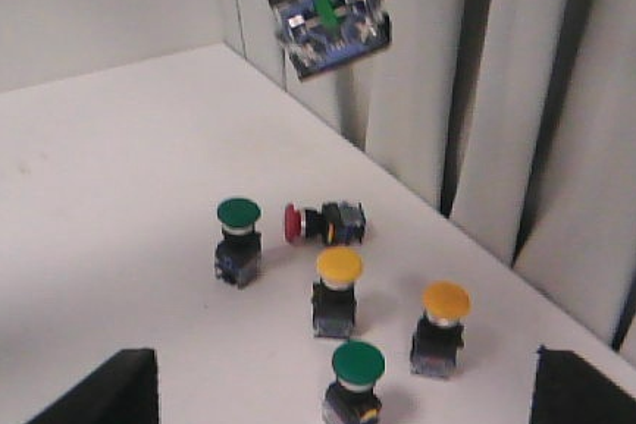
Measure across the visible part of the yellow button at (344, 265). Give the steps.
Real span ≈ 3.6 cm
Edge pixels: (318, 265), (362, 265)
Apparent span = 362 - 318 = 44 px
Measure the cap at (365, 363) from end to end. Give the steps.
Real span ≈ 3.7 cm
Edge pixels: (332, 363), (384, 363)
Apparent span = 384 - 332 = 52 px
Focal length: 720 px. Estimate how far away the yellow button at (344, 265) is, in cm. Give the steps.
Depth = focal length * real span / apparent span = 720 * 3.6 / 44 = 58.9 cm
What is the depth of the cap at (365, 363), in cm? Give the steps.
Depth = focal length * real span / apparent span = 720 * 3.7 / 52 = 51.2 cm
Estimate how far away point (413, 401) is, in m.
0.59
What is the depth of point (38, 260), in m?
0.67
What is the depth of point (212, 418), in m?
0.56
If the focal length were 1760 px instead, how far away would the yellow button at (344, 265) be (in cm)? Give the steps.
Depth = focal length * real span / apparent span = 1760 * 3.6 / 44 = 144.0 cm
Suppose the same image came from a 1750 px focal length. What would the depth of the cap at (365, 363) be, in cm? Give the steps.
Depth = focal length * real span / apparent span = 1750 * 3.7 / 52 = 124.5 cm
